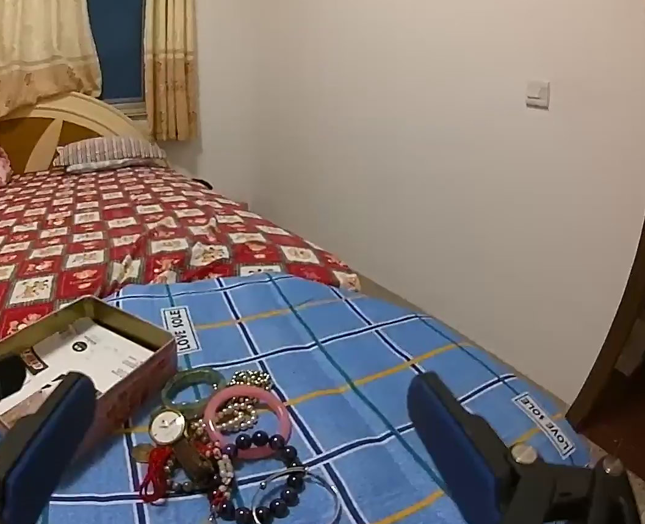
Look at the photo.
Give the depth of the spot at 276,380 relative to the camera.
It's roughly 381 millimetres from the lens.
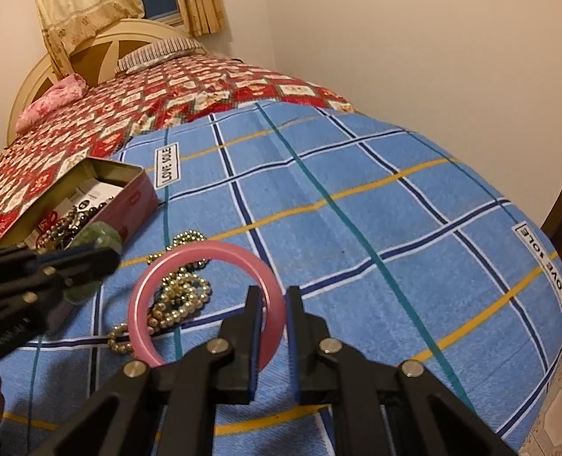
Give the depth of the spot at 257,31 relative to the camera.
It's roughly 1952 millimetres from the lens.
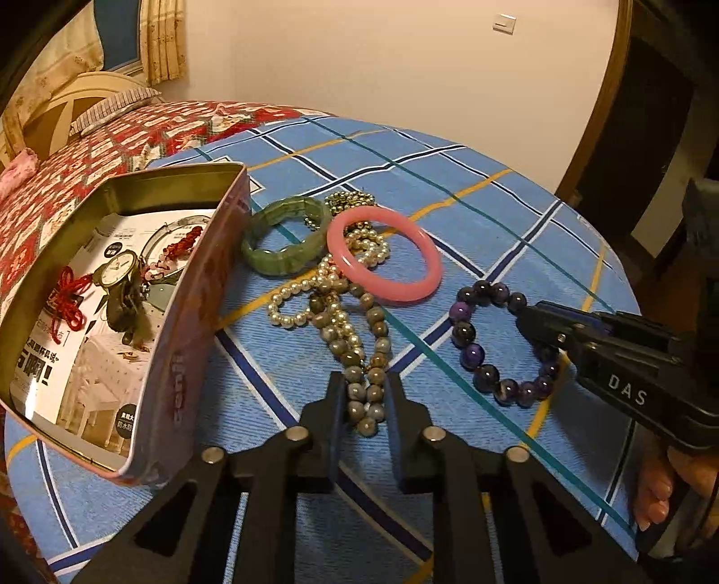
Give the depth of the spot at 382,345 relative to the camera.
It's roughly 139 millimetres from the lens.
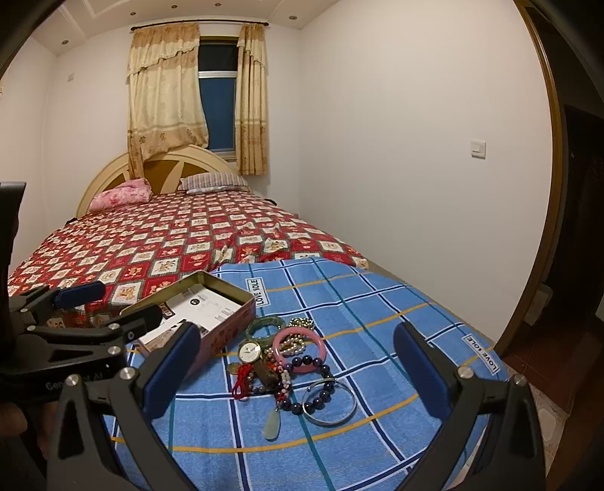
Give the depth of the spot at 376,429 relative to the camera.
It's roughly 199 millimetres from the lens.
